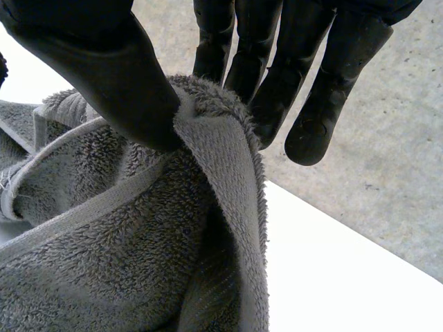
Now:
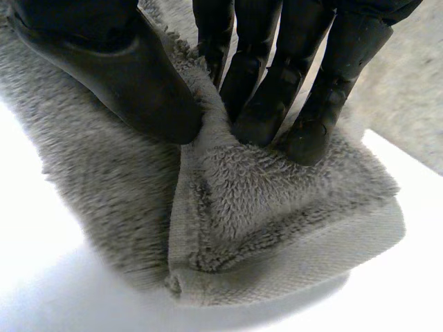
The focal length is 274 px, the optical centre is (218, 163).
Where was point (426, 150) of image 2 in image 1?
[270, 170]
